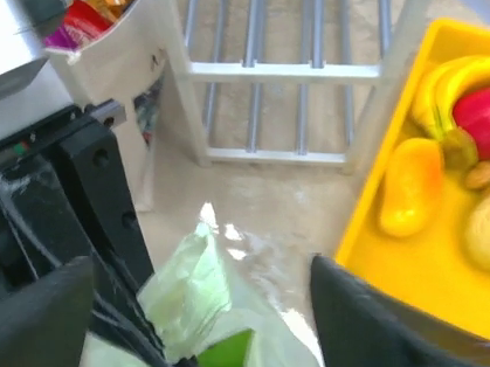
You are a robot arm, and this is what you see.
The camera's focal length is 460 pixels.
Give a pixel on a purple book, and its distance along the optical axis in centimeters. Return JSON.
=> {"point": null, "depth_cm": null}
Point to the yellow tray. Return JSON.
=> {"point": [384, 270]}
